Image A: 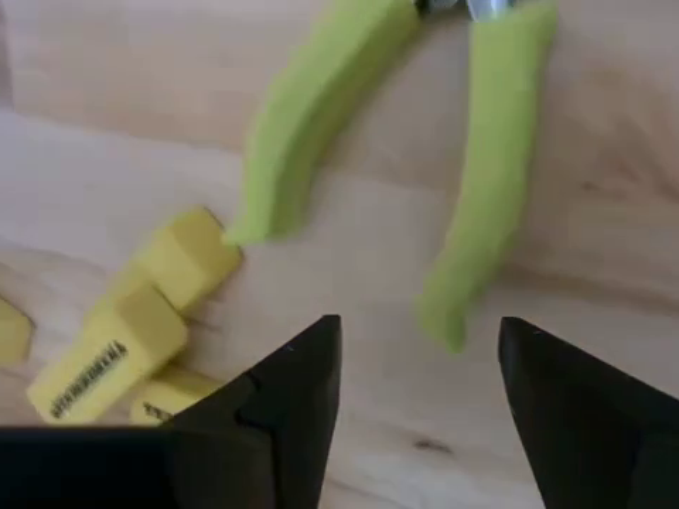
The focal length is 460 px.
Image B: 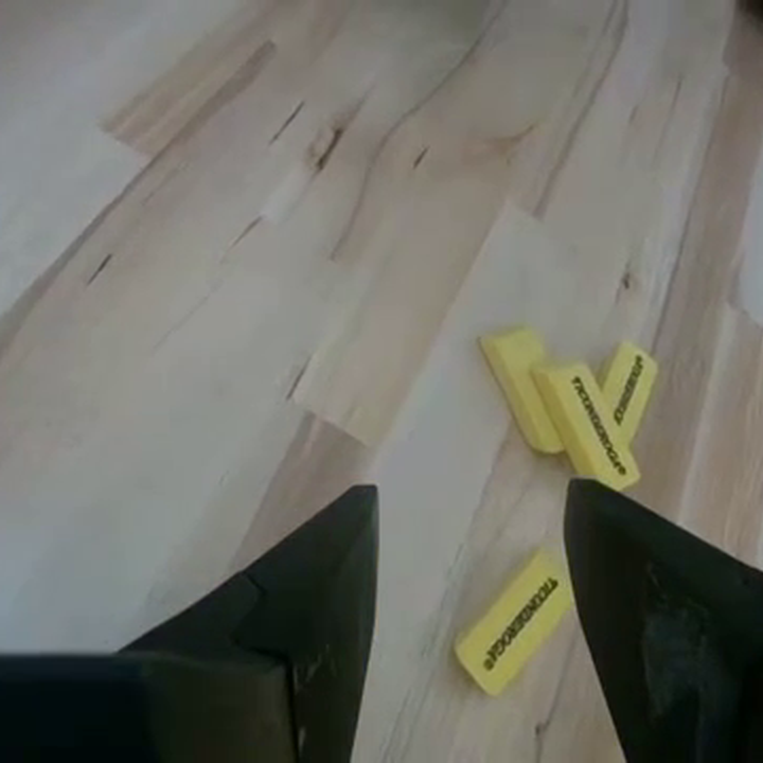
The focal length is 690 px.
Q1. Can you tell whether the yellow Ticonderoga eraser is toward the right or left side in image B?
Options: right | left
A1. right

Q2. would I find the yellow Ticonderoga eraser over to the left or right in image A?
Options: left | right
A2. left

